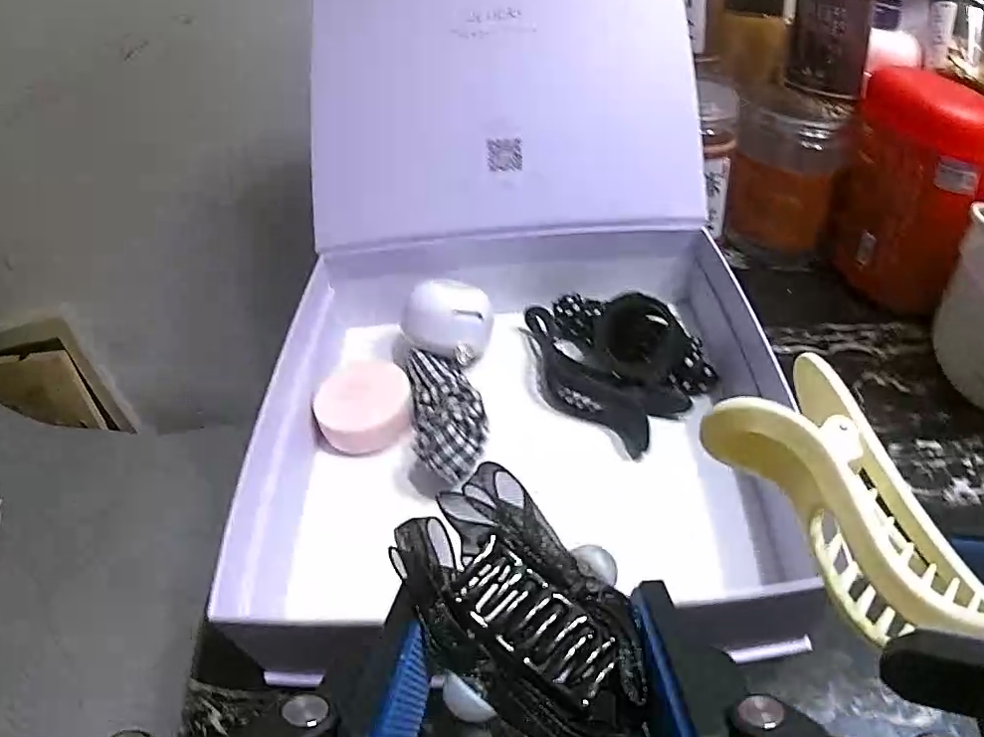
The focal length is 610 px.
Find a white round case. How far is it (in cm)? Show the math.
Pixel: (448, 311)
Edge pixels: (402, 306), (490, 329)
Apparent size = √((490 - 402)² + (329 - 306)²) = 91 px
True size ≈ 4.7 cm
Distance = focal length × true size / apparent size = 610 × 4.7 / 91 = 31.5 cm
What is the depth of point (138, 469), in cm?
66.0
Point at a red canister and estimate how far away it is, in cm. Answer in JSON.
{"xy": [918, 190], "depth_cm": 28.9}
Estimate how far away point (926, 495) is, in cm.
26.4
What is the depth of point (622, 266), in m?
0.340
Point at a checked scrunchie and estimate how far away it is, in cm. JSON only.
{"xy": [445, 411], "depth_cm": 28.0}
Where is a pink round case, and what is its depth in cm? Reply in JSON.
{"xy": [360, 408], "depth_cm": 29.0}
